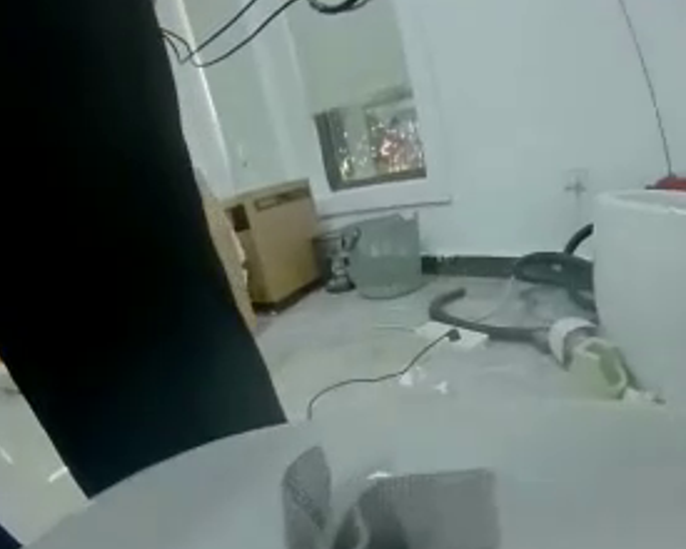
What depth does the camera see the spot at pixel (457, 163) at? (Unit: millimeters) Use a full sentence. The spot at pixel (457, 163) is at a depth of 1682 mm.
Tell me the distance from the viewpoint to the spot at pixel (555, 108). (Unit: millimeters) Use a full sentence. Measured from the camera, the spot at pixel (555, 108) is 1354 mm away.
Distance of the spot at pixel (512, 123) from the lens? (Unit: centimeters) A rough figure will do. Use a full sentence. Seen from the camera, the spot at pixel (512, 123) lies at a depth of 148 cm.
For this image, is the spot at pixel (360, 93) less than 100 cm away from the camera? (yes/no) no
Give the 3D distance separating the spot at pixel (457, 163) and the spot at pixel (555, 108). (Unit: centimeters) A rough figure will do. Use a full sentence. The actual distance between the spot at pixel (457, 163) and the spot at pixel (555, 108) is close to 46 cm.
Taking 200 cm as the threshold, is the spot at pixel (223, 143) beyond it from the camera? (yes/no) yes
